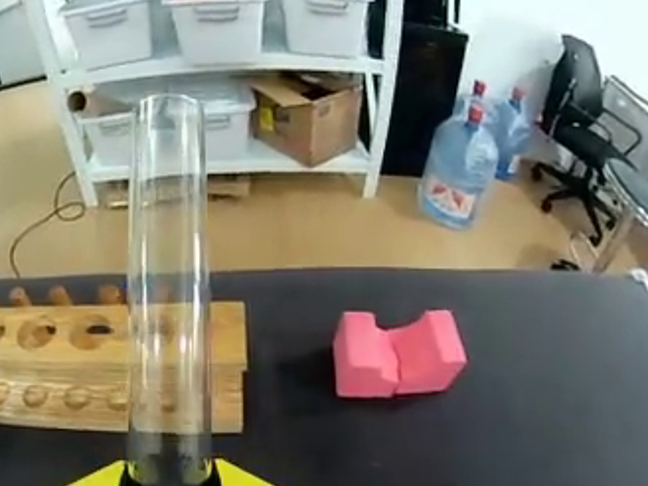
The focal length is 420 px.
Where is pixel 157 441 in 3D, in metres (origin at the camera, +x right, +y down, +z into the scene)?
(-0.036, 0.045, 0.080)

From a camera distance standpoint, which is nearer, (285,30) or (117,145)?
(285,30)

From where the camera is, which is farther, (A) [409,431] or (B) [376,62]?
(B) [376,62]

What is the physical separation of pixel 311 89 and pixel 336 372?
1.35 metres

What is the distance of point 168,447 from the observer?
8.0 cm

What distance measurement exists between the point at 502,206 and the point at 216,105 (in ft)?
4.47

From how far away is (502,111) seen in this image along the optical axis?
182.7 cm

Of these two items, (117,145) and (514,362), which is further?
(117,145)

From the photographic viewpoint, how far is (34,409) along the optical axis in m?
0.20

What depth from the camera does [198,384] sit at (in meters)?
0.09

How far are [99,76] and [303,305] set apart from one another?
4.040 feet

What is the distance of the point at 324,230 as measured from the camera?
5.102ft

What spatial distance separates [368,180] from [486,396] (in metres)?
1.46

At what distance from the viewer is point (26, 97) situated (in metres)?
2.34

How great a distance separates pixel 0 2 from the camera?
2101 millimetres

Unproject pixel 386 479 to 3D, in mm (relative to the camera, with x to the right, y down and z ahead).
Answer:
(48, 138, 226)

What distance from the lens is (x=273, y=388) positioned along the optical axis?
25.8 cm
